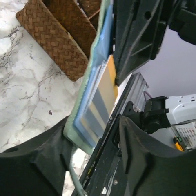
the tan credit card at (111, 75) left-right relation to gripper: right
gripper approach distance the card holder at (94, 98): 7 millimetres
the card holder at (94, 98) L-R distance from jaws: 2 millimetres left
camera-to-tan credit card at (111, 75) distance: 164 millimetres
